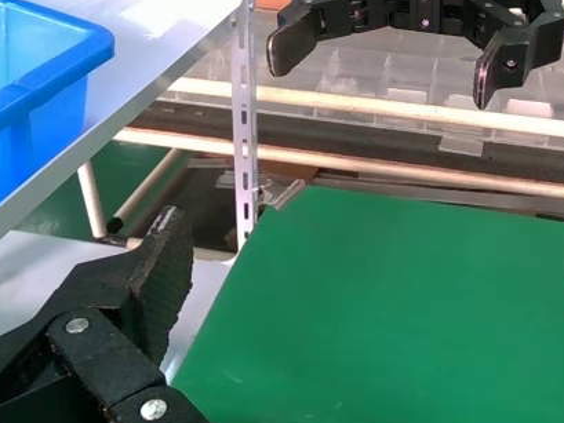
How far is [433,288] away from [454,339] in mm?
77

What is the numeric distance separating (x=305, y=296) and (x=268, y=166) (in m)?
0.495

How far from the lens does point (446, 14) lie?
1.167 feet

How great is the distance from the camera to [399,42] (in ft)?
4.241

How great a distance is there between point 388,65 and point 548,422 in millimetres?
820

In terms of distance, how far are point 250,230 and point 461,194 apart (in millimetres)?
469

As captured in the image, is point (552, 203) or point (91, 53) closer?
point (91, 53)

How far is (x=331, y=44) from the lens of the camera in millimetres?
1282

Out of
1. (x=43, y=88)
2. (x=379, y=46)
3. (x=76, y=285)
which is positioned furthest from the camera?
(x=379, y=46)

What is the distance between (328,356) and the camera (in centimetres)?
61.4

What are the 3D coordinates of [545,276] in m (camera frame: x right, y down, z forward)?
(0.320, 0.079, 0.697)

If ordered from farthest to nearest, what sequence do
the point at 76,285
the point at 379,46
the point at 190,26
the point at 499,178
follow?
the point at 379,46, the point at 499,178, the point at 190,26, the point at 76,285

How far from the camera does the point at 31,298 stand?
87.4cm

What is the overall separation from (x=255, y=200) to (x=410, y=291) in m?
0.252

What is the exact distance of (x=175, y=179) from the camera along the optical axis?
1828mm

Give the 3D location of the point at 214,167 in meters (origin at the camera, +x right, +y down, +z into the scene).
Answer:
(-0.196, -0.132, 1.828)

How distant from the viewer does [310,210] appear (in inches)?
32.00

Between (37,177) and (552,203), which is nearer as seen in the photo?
(37,177)

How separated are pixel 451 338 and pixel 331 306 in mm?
135

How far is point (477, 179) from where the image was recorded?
98.8 centimetres

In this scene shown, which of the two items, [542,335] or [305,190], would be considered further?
[305,190]

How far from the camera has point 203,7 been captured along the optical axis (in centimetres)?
63.5

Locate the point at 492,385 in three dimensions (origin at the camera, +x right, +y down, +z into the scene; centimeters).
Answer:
(20.9, 17.3, 57.7)
